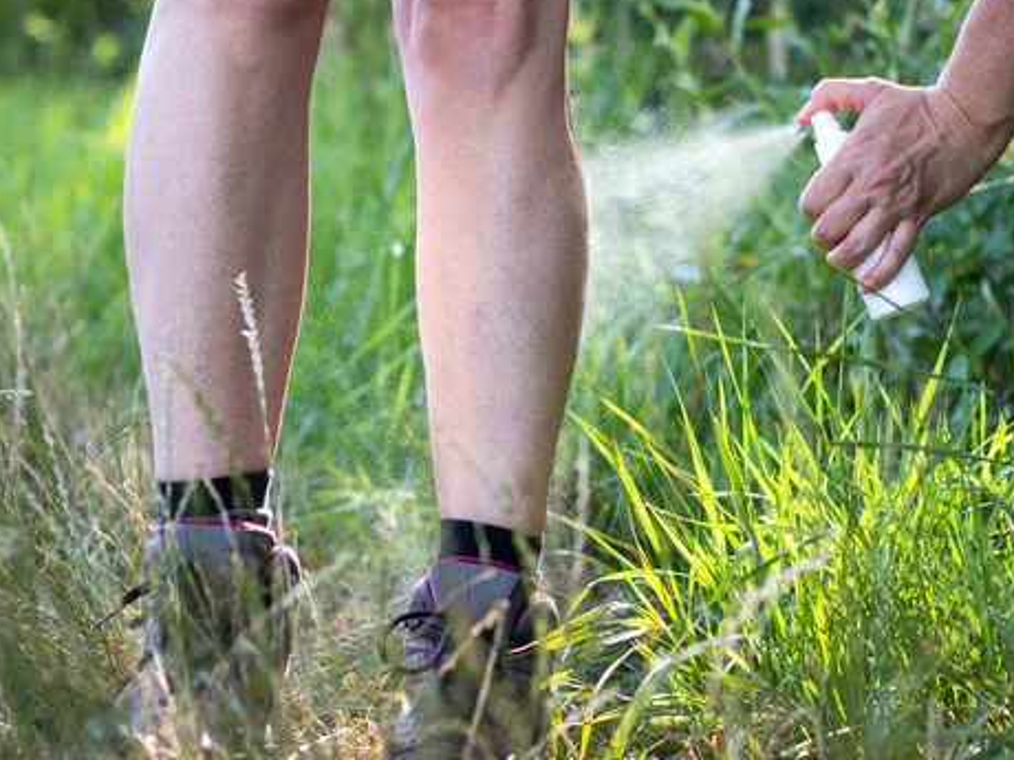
<question>In the actual world, the dark ankle sock located at (214, 496) is how far from the white aerosol bottle located at (909, 274)?</question>
<answer>distance from the dark ankle sock located at (214, 496) to the white aerosol bottle located at (909, 274) is roughly 0.52 meters</answer>
<question>Would you say the dark ankle sock located at (214, 496) sits under 0.6 meters away from the camera?</question>
<answer>No</answer>
<question>The white aerosol bottle located at (909, 274): more than 4 meters from the lens or not?</question>
<answer>No</answer>
<question>how far away is the sneaker located at (210, 628) from the camera in this shot</question>
<answer>The photo places the sneaker located at (210, 628) at a depth of 1.57 meters.</answer>
<question>Where along the depth axis is the point at (155, 247), counting from the camera?</question>
<answer>The camera is separated from the point at (155, 247) by 1.70 meters.</answer>
<question>Depth estimate for the point at (561, 236), please.</question>
<answer>The distance from the camera to the point at (561, 236) comes out to 1.74 meters.</answer>
<question>The point at (250, 223) — depth?</question>
<answer>The point at (250, 223) has a depth from the camera of 1.73 meters.</answer>
<question>Say the depth of the point at (858, 626).</question>
<answer>The distance between the lens and the point at (858, 626) is 1.60 meters.</answer>
